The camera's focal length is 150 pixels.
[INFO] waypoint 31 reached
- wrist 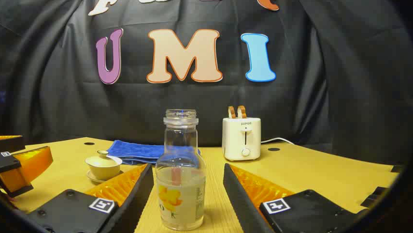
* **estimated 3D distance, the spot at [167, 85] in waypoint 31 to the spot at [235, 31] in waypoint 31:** 48.0 centimetres
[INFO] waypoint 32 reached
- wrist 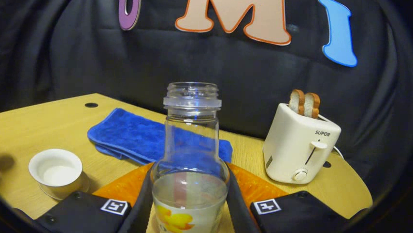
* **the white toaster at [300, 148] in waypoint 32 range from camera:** 27.0 centimetres
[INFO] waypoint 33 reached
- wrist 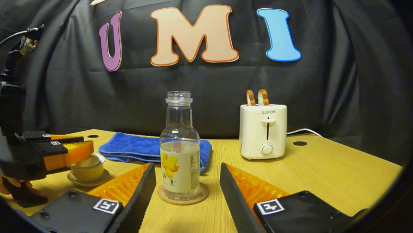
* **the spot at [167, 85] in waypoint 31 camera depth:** 66.3 centimetres
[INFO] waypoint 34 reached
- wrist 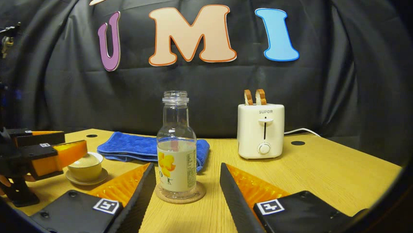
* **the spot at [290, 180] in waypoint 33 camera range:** 25.8 centimetres
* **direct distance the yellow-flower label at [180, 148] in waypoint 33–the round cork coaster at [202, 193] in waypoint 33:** 12.7 centimetres
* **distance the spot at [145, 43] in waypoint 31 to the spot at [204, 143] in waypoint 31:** 65.6 centimetres
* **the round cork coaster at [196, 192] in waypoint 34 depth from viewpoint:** 24.7 centimetres
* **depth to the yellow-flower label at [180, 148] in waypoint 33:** 21.6 centimetres
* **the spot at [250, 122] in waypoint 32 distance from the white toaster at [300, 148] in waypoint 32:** 24.4 centimetres
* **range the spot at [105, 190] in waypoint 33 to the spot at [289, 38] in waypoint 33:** 76.6 centimetres
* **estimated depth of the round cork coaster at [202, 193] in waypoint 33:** 24.9 centimetres
